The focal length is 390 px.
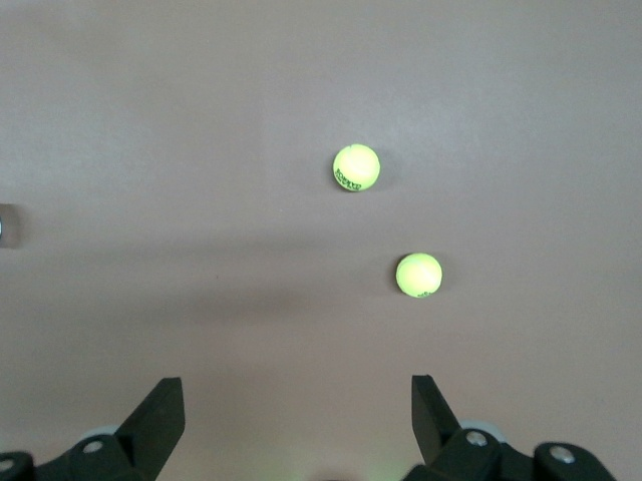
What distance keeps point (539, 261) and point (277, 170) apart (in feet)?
1.448

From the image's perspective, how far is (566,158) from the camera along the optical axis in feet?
1.937

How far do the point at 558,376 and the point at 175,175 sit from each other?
0.714 m

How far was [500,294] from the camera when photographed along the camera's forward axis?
62.9cm

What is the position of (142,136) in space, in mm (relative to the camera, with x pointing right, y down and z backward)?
(-284, -166, -608)

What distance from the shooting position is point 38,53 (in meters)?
0.592

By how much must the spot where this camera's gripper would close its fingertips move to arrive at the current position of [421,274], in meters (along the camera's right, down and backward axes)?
(0.155, -0.013, -0.406)

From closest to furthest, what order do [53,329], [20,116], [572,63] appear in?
[572,63] → [20,116] → [53,329]

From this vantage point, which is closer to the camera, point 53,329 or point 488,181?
point 488,181

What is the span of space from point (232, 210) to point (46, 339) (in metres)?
0.405

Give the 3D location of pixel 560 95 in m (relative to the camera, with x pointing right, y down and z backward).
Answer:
(0.355, -0.220, -0.576)

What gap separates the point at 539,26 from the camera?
1.840 feet

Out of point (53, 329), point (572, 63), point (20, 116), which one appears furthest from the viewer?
point (53, 329)

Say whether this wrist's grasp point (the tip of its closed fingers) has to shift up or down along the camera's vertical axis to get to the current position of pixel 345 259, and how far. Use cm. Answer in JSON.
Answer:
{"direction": "up", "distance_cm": 3.2}

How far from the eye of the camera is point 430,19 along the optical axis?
0.565 metres

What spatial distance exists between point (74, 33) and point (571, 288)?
0.875 meters

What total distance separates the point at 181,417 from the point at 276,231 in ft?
1.577

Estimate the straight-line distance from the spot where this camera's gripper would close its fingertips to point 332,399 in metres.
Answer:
0.550

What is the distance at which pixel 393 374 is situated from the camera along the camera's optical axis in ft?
2.159

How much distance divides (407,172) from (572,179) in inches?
10.02

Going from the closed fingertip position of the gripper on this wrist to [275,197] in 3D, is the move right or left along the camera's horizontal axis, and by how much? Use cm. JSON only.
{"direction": "left", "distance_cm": 6.5}

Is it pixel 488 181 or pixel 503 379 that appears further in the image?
pixel 503 379

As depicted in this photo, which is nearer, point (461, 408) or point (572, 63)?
point (572, 63)

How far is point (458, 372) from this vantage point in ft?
2.144

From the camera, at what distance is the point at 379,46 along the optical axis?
57.4 cm

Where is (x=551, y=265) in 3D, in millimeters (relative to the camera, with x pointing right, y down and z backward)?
(365, 37, -618)

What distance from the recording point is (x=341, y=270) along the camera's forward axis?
2.074ft
